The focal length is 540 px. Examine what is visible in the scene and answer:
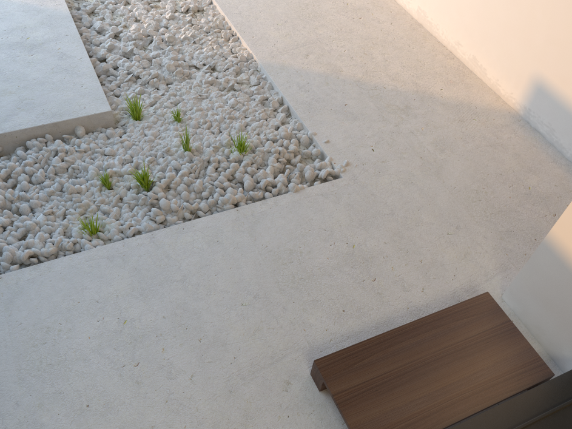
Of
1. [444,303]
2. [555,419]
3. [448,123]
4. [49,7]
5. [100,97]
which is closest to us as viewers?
[555,419]

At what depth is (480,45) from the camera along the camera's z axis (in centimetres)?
293

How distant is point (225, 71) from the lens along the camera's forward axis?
2886 mm

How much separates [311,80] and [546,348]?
5.63 feet

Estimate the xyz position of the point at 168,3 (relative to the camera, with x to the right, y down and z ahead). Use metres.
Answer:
(-0.69, -1.25, 3.28)

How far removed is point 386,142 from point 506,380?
1264 mm

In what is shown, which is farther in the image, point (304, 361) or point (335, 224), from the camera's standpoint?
point (335, 224)

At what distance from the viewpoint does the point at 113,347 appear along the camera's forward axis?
68.9 inches

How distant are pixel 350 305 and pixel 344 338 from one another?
0.14 meters

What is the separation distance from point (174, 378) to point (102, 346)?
0.27 m

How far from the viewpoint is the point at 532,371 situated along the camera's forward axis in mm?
1709

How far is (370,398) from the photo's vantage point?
1599mm

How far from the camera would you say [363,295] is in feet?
6.48

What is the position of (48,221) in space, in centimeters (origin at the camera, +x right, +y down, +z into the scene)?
(-94, 3, 211)

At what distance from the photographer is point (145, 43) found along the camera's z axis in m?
3.02

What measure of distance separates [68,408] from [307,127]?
5.29 ft

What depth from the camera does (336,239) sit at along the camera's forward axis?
2.14 m

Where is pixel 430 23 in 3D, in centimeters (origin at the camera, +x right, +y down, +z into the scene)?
(84, -111, 324)

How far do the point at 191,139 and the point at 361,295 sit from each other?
1098 millimetres

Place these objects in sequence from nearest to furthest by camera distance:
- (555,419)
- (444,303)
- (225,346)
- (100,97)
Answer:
(555,419) < (225,346) < (444,303) < (100,97)

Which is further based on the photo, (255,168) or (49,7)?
(49,7)

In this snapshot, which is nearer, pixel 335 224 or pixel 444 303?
pixel 444 303

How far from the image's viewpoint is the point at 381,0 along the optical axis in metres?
3.48
